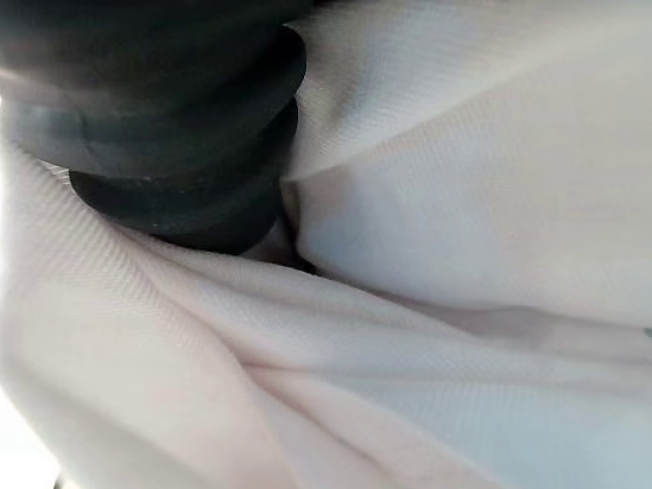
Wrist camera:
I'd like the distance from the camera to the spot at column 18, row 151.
I'd say 0.062 m.
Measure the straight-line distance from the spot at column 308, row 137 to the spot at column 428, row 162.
Around 0.022 m, point to point.
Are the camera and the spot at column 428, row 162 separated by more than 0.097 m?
no
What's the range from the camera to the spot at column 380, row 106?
0.061 m, roughly.
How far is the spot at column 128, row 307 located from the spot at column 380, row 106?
Best guess: 0.054 m.
